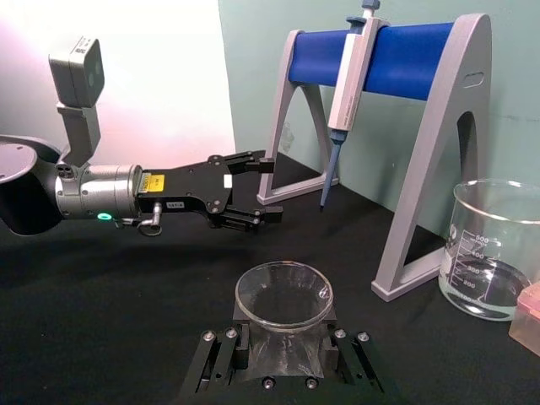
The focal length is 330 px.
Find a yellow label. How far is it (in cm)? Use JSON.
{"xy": [154, 181], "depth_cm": 34.6}
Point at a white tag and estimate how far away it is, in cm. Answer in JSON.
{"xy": [226, 180], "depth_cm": 35.4}
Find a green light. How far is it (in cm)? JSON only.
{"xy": [104, 216], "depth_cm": 33.7}
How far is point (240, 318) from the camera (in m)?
0.14
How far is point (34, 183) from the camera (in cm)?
31.1
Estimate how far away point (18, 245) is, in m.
0.50
